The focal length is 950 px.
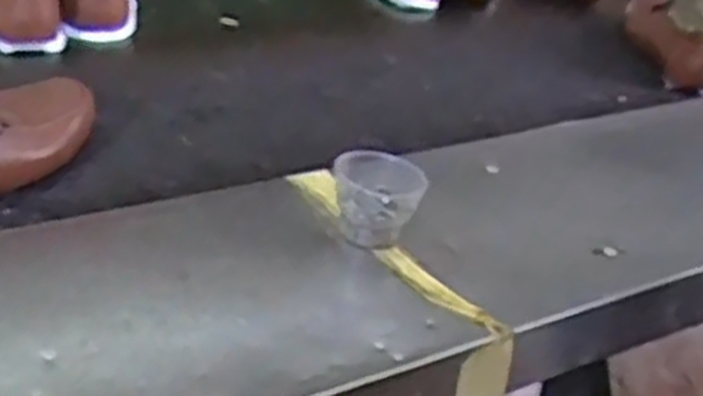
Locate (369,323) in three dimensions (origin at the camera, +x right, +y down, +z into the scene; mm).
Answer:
(11, 79, 599)

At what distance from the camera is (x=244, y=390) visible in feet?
1.723

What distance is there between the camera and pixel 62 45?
962 millimetres

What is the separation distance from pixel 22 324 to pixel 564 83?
0.783m

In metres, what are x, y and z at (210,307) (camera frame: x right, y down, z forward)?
(-0.087, 0.068, 0.584)

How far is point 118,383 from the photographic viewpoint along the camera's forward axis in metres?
0.515

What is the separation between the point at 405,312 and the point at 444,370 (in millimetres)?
49

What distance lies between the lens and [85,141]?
2.600ft

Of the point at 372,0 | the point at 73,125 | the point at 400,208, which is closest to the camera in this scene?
the point at 400,208

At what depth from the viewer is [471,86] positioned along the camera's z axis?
1.080 metres

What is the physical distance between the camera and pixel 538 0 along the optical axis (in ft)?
4.888

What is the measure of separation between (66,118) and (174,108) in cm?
14.7

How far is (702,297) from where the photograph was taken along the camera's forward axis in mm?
718

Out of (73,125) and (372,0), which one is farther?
(372,0)

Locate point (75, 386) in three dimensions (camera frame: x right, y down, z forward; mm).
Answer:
(-149, 102, 506)

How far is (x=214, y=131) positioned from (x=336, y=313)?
326 mm

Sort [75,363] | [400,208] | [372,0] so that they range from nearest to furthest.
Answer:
1. [75,363]
2. [400,208]
3. [372,0]

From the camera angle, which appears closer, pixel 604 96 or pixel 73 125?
pixel 73 125

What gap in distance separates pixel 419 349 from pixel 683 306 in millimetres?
242

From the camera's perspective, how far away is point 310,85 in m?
1.009

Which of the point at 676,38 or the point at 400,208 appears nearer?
the point at 400,208

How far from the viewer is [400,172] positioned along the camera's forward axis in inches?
26.71

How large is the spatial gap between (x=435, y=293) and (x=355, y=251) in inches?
2.55
